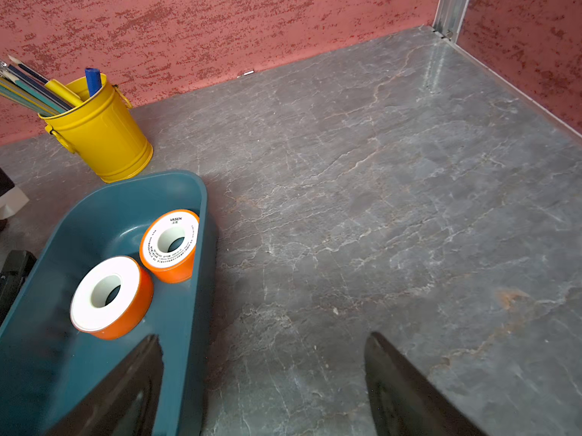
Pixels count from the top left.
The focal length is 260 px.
> Is the orange sealing tape roll near (171, 264) leftwards compared to the claw? Yes or no?
Yes
> Is the teal storage box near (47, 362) left or right of the gripper, and by how much?
19 centimeters left
> In the image, to point at the teal storage box, up or down for the end effector?
Down
> Which direction and how far sideways to align the fingertips with the yellow pen bucket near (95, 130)?
21 centimeters left
> Does pointing the jaws straight at the yellow pen bucket require an upward or a downward shift in the gripper camera image?
Up
> How much reach is still needed along the approach axis to get level with the yellow pen bucket?
Approx. 27 centimeters
